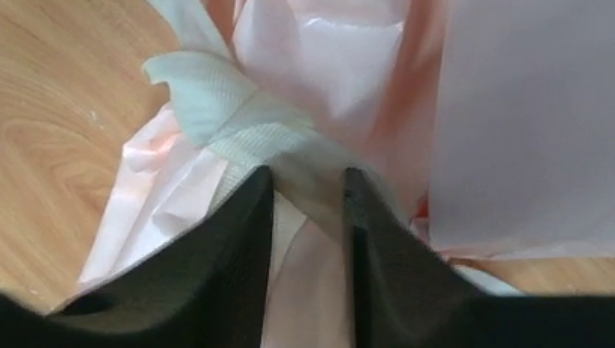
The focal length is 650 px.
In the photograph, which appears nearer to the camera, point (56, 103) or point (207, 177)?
point (207, 177)

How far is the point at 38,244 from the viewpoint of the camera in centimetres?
25.6

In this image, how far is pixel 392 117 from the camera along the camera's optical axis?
14.9 centimetres

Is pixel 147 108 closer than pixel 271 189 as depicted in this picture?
No

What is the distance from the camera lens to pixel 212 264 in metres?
0.092

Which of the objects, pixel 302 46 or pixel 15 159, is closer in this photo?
pixel 302 46

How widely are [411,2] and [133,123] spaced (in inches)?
4.76

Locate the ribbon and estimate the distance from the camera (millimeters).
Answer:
[231, 109], 145 millimeters

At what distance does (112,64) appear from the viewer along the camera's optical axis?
21.3 cm

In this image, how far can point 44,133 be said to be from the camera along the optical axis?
0.232 metres

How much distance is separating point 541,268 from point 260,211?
0.394 feet

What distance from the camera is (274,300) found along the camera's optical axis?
148 millimetres

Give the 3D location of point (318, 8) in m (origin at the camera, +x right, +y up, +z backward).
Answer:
(0.002, 0.036, -0.138)

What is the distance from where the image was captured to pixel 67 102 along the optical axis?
223 millimetres

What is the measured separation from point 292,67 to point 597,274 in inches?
5.05

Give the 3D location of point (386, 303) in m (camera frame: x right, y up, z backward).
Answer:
(0.009, -0.015, -0.076)

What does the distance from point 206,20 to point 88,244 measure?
0.108 m

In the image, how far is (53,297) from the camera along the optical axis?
0.877 ft
